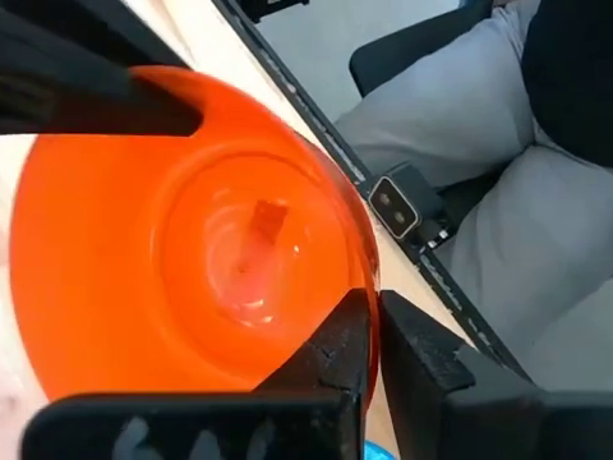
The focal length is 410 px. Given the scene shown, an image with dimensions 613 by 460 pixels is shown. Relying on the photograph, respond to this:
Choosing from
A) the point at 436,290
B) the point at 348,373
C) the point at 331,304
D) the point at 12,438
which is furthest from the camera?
the point at 436,290

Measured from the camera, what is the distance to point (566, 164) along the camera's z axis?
1.686 ft

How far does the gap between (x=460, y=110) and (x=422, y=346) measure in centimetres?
51.9

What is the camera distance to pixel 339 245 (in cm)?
13.1

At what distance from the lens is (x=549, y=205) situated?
0.521 meters

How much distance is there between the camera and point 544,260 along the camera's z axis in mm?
517

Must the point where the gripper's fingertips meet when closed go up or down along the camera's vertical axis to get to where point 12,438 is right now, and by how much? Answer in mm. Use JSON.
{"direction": "down", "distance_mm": 111}

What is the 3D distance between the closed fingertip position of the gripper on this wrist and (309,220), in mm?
40

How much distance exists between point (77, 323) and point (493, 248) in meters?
0.524

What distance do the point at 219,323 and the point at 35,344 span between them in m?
0.055

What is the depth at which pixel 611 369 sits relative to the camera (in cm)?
99.7

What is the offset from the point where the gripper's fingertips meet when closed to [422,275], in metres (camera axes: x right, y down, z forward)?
(0.078, 0.017, 0.227)

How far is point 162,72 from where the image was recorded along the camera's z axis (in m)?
0.105

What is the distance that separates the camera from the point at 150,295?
0.494 ft

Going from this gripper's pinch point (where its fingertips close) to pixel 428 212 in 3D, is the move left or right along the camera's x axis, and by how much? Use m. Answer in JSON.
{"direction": "right", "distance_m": 0.072}

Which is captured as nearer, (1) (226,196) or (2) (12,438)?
(1) (226,196)

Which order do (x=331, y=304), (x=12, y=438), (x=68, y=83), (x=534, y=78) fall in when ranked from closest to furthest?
(x=68, y=83), (x=331, y=304), (x=12, y=438), (x=534, y=78)

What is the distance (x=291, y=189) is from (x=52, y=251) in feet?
0.256

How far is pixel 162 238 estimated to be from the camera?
14.8 centimetres

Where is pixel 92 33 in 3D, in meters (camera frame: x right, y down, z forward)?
(-0.051, -0.047, 0.103)

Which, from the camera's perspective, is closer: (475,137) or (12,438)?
(12,438)

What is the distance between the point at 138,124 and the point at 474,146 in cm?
51.4

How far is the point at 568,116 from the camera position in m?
0.484

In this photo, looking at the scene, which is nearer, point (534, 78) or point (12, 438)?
point (12, 438)

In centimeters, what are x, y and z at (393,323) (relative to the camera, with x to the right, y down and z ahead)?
(1.8, 1.9, 8.2)

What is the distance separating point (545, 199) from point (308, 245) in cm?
50.0

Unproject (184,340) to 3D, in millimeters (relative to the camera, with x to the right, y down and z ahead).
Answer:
(-43, 39, 149)
